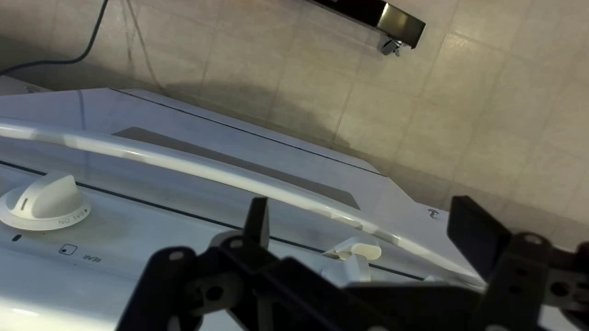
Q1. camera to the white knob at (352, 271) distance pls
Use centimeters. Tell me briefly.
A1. That's 29.5 cm.

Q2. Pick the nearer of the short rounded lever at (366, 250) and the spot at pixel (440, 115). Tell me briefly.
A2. Should be the short rounded lever at (366, 250).

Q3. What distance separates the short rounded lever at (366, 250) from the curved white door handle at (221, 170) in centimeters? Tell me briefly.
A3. Around 16.7 cm.

